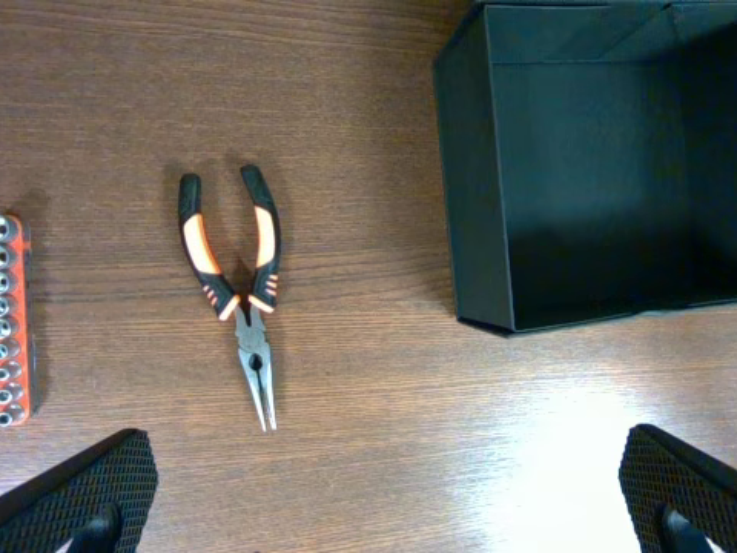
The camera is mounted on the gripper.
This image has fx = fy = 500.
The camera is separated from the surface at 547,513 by 0.359 m.
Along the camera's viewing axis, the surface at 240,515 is 0.323 m out.
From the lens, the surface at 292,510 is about 0.329 m away.
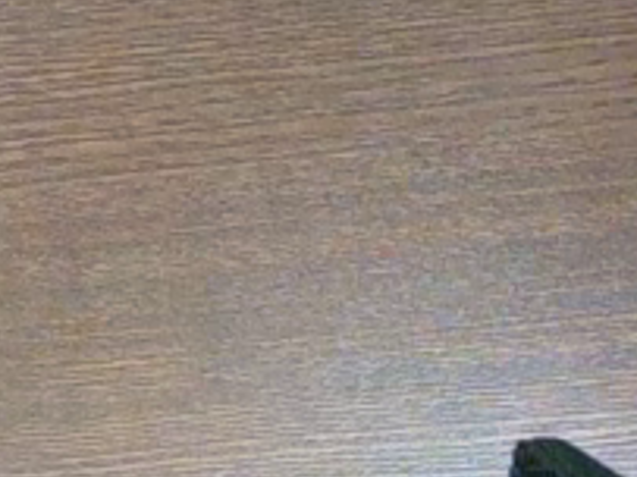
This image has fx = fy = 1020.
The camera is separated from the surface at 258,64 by 0.363 m.
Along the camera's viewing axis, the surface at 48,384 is 0.357 m out.
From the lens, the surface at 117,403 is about 0.361 m away.
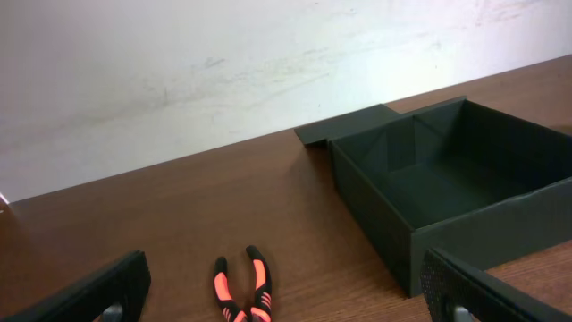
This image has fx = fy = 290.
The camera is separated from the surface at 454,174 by 0.383 m.
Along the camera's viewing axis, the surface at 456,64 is 0.623 m out.
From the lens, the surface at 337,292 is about 0.273 m away.
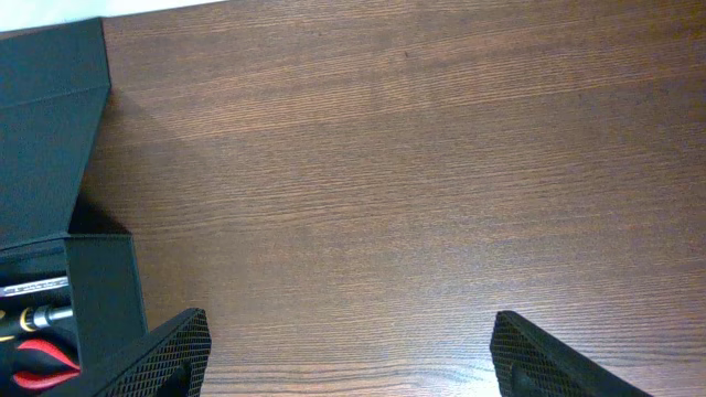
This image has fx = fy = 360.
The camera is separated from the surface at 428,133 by 0.366 m.
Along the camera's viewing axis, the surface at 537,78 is 0.364 m out.
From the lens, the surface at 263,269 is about 0.366 m away.
